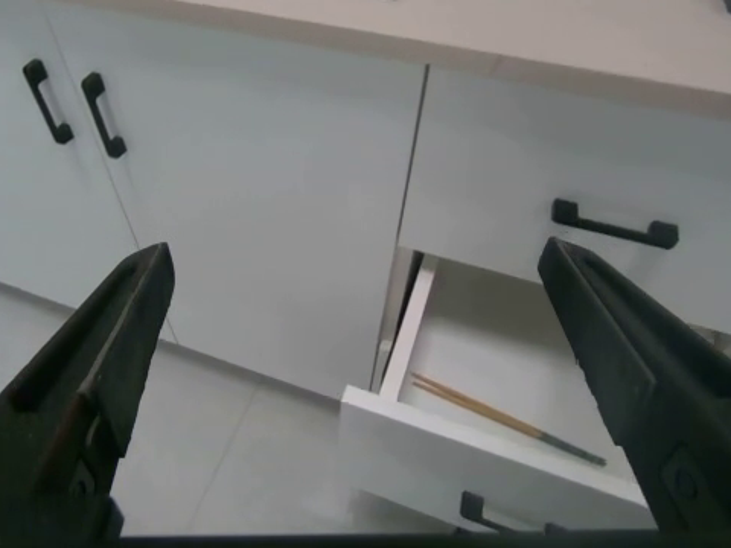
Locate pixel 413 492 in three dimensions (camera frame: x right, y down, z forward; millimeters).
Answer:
(45, 210, 477)

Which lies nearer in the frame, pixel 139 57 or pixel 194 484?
pixel 139 57

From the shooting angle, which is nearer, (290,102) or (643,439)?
(643,439)

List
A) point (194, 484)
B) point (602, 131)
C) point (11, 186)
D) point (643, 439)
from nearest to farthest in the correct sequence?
point (643, 439), point (602, 131), point (11, 186), point (194, 484)

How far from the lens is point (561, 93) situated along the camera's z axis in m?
0.337

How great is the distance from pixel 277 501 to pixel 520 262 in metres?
0.519

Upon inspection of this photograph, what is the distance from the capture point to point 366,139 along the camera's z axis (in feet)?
1.319

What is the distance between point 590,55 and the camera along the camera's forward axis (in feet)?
1.077

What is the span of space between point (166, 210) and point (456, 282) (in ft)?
1.263

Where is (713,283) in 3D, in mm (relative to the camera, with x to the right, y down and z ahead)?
(286, 8, 429)

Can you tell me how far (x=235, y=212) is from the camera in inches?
20.12

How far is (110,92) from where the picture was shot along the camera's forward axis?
439 mm

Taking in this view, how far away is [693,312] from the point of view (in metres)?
0.459

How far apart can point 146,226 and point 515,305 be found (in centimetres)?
48.1

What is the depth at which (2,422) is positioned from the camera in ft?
0.224

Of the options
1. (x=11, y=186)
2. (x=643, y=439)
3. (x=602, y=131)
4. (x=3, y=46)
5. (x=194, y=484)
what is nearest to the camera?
(x=643, y=439)

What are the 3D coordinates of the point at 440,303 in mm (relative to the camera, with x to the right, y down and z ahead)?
(96, 39, 659)

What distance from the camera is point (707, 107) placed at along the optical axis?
0.318 m

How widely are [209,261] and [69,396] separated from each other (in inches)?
21.09

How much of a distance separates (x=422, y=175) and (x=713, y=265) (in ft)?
0.796

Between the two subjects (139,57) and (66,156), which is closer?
(139,57)

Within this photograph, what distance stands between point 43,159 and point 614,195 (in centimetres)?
58.4

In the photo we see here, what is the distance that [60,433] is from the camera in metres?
0.068
